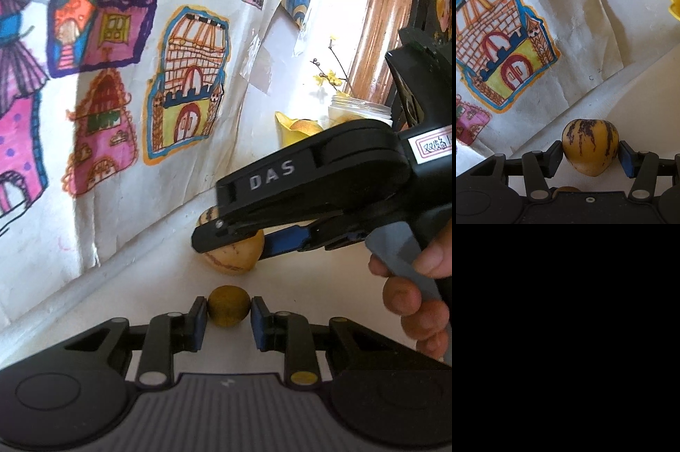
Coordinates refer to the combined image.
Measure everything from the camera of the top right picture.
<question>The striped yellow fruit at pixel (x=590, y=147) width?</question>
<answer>42 millimeters.</answer>
